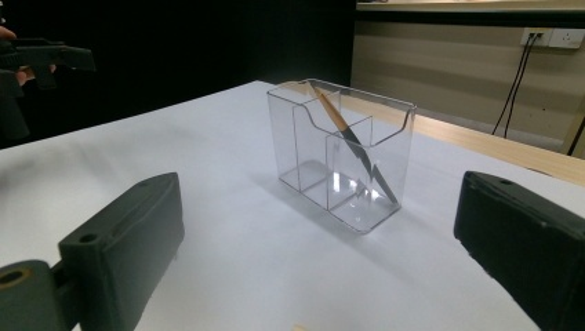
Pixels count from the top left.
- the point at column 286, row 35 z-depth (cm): 129.2
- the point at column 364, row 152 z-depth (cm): 21.4
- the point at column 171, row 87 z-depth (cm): 111.1
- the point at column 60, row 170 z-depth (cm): 40.1
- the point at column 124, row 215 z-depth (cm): 6.2
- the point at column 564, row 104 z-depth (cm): 112.6
